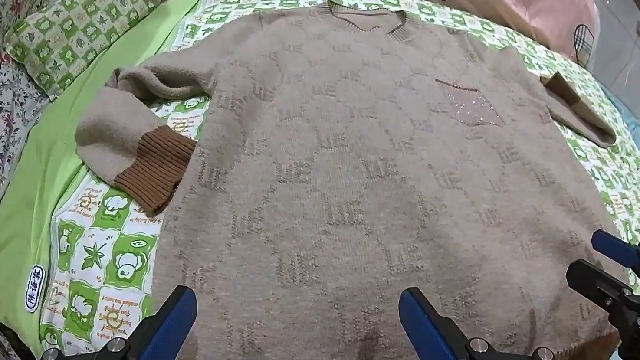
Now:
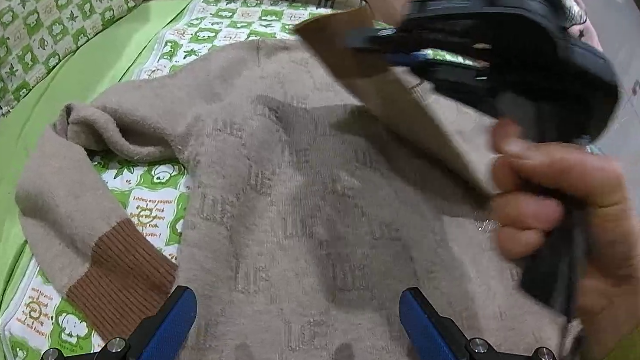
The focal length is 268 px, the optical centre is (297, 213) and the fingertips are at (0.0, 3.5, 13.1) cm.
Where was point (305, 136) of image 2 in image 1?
[299, 67]
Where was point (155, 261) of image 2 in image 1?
[185, 142]
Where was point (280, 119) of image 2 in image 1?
[280, 58]
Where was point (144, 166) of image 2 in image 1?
[178, 101]
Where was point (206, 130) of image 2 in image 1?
[222, 66]
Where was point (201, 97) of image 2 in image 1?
[220, 53]
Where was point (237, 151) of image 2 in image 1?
[245, 75]
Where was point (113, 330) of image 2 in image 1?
[147, 197]
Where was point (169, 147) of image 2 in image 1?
[197, 84]
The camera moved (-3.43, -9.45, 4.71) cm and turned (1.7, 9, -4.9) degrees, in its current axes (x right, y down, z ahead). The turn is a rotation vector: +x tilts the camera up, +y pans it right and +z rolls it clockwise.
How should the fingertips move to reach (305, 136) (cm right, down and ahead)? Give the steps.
In image 1: (299, 67)
Lens distortion: too large to triangulate
Estimated depth ≈ 22.8 cm
Right of the camera ≈ 0.7 cm
Down from the camera ≈ -6.8 cm
Offset = (right, down, depth) - fingertips = (0.7, -6.8, 22.8) - (0.0, 3.5, 13.1) = (0.7, -10.3, 9.7) cm
Between the fingers? no
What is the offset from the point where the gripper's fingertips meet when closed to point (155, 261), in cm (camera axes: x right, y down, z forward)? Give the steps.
In image 1: (185, 142)
Lens distortion: too large to triangulate
Estimated depth ≈ 15.0 cm
Right of the camera ≈ -8.9 cm
Down from the camera ≈ 3.0 cm
Offset = (right, down, depth) - fingertips = (-8.9, 3.0, 15.0) - (0.0, 3.5, 13.1) = (-8.9, -0.5, 1.9) cm
Between the fingers? no
